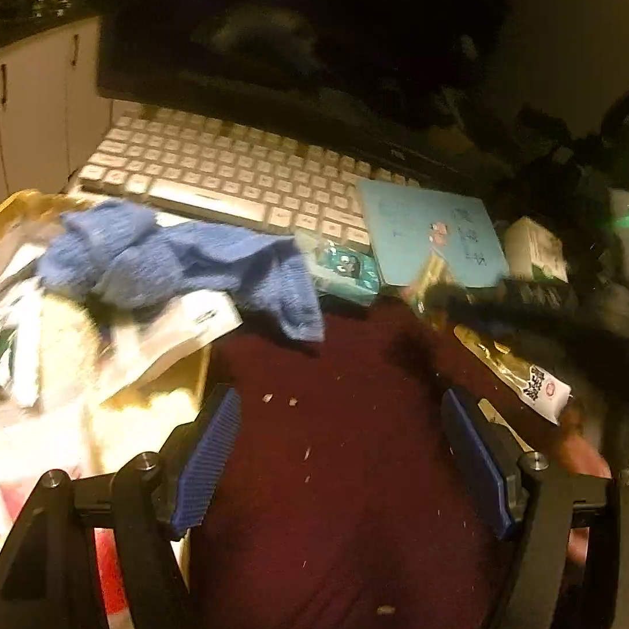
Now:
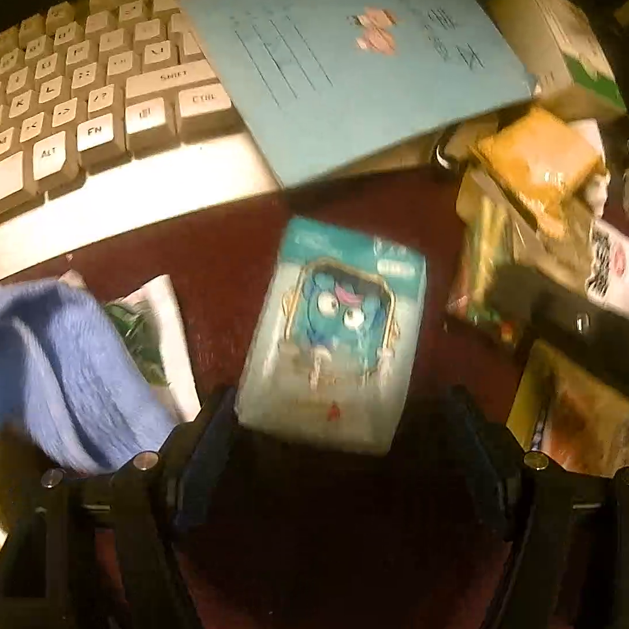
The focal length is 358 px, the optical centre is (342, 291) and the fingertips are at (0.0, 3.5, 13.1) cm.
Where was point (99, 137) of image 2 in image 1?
[308, 225]
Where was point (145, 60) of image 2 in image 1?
[334, 203]
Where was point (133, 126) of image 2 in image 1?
[325, 230]
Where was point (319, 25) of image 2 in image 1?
[415, 221]
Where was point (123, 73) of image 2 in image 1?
[323, 202]
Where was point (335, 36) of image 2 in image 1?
[420, 229]
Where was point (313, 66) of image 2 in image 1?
[408, 241]
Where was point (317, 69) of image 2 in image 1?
[410, 243]
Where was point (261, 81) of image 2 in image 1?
[385, 237]
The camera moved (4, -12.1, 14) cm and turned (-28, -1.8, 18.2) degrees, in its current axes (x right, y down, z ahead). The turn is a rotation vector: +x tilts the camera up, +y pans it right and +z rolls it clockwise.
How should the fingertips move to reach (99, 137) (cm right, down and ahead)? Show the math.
In image 1: (308, 225)
Lens distortion: too large to triangulate
Estimated depth ≈ 11.1 cm
Right of the camera ≈ -10.0 cm
Down from the camera ≈ -6.3 cm
From the fingertips = (right, down, depth) - fingertips = (-10.0, -6.3, 11.1) - (0.0, 3.5, 13.1) = (-10.0, -9.8, -2.0) cm
Between the fingers? no
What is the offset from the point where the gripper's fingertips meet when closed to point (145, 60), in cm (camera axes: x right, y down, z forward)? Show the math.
In image 1: (334, 203)
Lens distortion: too large to triangulate
Estimated depth ≈ 11.4 cm
Right of the camera ≈ -8.6 cm
Down from the camera ≈ -10.1 cm
From the fingertips = (right, down, depth) - fingertips = (-8.6, -10.1, 11.4) - (0.0, 3.5, 13.1) = (-8.6, -13.6, -1.7) cm
Between the fingers? no
